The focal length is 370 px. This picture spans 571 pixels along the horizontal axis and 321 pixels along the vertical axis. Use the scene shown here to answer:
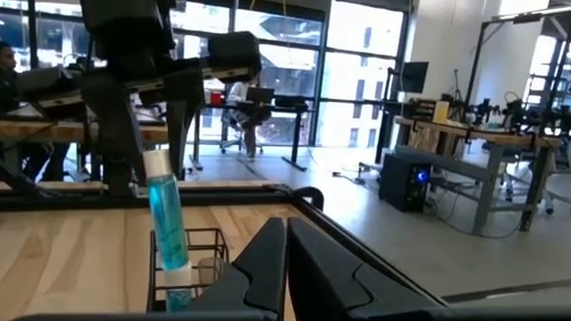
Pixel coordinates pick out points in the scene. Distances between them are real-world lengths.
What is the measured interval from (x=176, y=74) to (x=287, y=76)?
4.778 metres

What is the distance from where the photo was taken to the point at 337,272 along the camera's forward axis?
72mm

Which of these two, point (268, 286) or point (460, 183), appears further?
point (460, 183)

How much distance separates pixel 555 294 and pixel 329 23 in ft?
12.611

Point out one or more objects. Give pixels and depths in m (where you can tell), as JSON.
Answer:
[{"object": "small teal bottle", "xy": [166, 218], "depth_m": 0.273}, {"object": "small black wire-mesh caddy", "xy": [198, 264]}]

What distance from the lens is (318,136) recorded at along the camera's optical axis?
207.99 inches

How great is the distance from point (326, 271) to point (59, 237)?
601mm

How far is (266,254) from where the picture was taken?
7.9cm

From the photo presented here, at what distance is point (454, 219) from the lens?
10.662 feet

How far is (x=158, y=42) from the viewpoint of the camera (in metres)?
0.281

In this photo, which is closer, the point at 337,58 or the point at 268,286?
the point at 268,286

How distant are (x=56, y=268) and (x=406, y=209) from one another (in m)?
3.231

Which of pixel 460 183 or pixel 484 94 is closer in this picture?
pixel 460 183

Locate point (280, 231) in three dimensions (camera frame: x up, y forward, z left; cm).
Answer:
(-1.8, 9.4, 0.1)

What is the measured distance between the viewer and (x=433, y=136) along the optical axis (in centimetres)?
368.7

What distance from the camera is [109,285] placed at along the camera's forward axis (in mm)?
444

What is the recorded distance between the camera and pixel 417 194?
11.093 feet

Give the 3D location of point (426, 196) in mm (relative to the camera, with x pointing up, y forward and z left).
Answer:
(-329, 3417, -1260)
